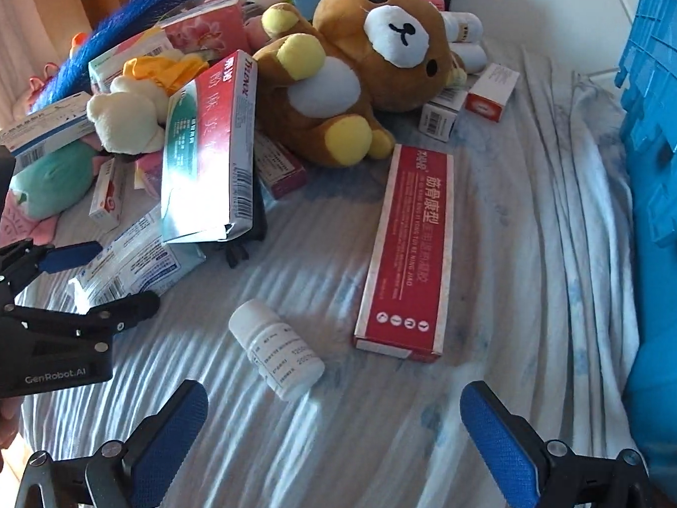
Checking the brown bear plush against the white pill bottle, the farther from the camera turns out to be the brown bear plush.
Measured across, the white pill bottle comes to 2.5 centimetres.
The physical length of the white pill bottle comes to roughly 5.4 centimetres.
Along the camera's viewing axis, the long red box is 15.9 centimetres out.
